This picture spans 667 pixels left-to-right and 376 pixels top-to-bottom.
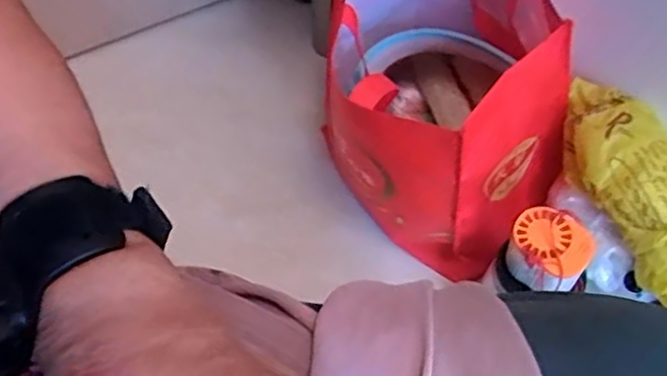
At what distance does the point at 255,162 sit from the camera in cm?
91.6

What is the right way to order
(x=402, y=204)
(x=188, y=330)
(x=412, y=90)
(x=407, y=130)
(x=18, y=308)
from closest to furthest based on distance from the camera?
1. (x=188, y=330)
2. (x=18, y=308)
3. (x=407, y=130)
4. (x=402, y=204)
5. (x=412, y=90)

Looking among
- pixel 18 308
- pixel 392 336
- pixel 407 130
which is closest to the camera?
pixel 18 308

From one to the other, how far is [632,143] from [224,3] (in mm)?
743

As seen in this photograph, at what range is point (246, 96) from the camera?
99.9 centimetres

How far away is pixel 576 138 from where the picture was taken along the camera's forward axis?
639 mm

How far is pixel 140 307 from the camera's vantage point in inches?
8.63

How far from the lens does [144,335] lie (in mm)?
210

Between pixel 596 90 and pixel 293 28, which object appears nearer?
pixel 596 90

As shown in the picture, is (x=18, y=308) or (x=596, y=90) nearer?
(x=18, y=308)

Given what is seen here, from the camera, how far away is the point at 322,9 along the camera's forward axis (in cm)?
100.2

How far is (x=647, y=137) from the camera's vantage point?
1.967 ft

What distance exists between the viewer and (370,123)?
1.955ft

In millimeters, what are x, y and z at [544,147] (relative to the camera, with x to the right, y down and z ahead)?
(220, -42, 707)

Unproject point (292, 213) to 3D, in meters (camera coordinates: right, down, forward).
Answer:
(-0.052, 0.032, 0.862)

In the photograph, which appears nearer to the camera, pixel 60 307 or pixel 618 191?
pixel 60 307

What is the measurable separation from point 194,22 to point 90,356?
967 millimetres

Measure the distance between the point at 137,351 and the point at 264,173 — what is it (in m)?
0.703

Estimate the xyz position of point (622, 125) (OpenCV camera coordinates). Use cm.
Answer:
(26.2, -5.6, 61.2)

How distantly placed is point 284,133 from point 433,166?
0.376 metres

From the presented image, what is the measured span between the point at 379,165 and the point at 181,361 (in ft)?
1.501

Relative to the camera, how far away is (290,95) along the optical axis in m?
0.984

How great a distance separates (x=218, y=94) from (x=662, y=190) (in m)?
0.633
